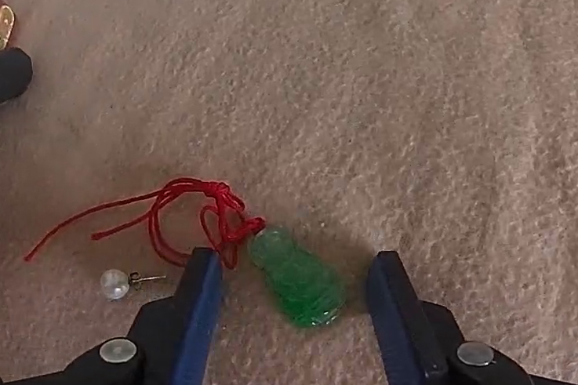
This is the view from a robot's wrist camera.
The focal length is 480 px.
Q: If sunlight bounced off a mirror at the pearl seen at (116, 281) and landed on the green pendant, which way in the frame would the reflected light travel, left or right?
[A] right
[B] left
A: [A] right
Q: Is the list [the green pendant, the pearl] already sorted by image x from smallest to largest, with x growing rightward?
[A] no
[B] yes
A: [A] no
